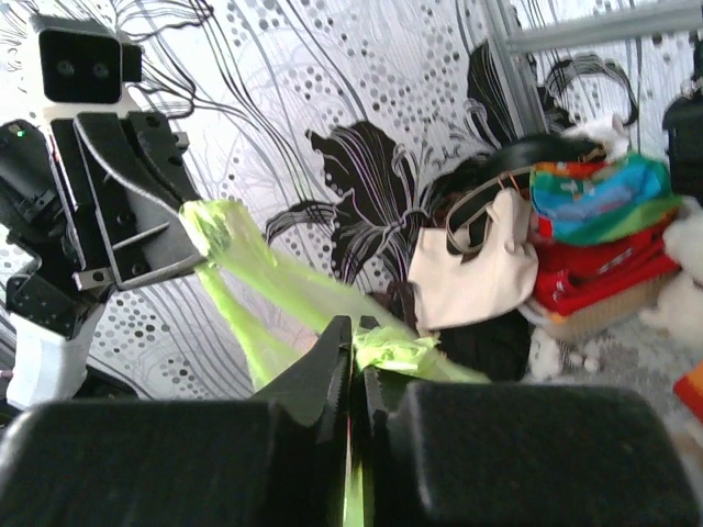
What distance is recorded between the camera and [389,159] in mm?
836

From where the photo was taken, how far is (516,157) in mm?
749

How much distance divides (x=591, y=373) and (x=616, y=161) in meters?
0.35

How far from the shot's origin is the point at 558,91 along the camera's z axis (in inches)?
30.61

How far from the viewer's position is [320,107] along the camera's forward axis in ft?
2.48

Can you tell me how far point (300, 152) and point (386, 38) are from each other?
0.25m

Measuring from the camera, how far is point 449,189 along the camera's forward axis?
90.5 centimetres

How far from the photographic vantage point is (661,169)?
2.156 ft

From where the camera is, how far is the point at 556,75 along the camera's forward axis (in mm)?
756

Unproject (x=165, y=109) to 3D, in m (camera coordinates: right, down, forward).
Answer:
(-0.301, -0.257, 0.678)

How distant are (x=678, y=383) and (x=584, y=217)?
0.857 feet

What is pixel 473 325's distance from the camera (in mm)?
740

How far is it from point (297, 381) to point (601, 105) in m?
0.81

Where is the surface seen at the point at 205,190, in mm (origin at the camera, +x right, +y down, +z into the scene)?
(-257, -138, 744)

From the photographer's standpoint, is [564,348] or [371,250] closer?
[564,348]

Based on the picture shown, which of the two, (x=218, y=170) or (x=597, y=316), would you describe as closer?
(x=597, y=316)

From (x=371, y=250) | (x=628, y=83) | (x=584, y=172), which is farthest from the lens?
(x=371, y=250)
